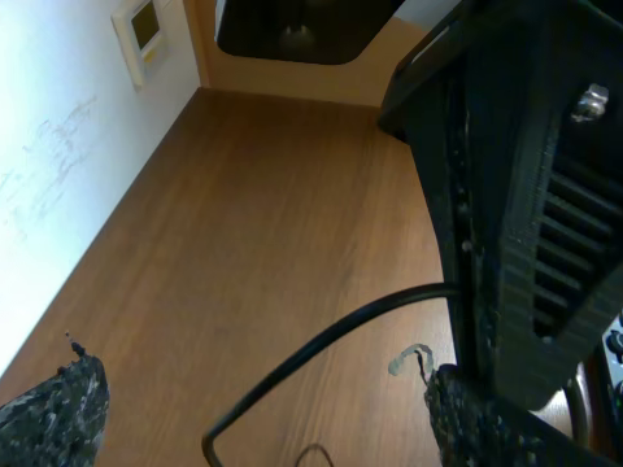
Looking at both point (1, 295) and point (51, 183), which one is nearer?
point (1, 295)

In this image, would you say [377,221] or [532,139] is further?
[377,221]

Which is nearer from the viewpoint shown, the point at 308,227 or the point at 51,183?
the point at 51,183

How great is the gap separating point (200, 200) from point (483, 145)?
2.222 ft

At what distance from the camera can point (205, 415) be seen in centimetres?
50.0

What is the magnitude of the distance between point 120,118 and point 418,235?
20.93 inches

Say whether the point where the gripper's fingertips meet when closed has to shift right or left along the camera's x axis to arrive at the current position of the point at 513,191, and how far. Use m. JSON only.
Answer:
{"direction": "right", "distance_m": 0.049}

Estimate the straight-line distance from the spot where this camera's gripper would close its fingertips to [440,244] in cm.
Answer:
5.2

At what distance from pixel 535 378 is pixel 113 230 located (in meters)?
0.705

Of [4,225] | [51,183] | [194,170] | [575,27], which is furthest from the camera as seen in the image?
[194,170]

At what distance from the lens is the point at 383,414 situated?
51.0 centimetres

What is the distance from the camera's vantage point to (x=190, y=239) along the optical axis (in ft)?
2.208

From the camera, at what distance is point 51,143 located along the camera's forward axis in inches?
21.49

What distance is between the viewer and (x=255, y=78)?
913 millimetres

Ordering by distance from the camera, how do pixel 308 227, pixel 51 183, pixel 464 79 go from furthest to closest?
pixel 308 227 > pixel 51 183 > pixel 464 79

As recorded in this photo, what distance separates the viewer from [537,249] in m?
0.095

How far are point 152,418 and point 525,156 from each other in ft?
1.738

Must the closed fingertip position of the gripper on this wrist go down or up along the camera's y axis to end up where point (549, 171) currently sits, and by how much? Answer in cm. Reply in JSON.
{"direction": "up", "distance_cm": 4.6}

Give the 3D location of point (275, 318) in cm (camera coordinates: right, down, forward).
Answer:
(-5.1, 11.9, 58.7)

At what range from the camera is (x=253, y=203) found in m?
0.725

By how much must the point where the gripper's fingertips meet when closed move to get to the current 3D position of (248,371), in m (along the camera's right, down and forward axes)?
(-0.073, 0.144, 0.442)

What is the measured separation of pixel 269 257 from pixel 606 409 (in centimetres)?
46.1

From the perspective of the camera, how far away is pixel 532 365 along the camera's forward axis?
9.0 cm

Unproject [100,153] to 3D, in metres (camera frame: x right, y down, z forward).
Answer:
(-0.342, -0.129, 0.655)

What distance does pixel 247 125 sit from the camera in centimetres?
86.6

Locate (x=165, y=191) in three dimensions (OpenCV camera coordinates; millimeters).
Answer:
(-265, -76, 743)

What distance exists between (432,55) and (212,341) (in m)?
0.511
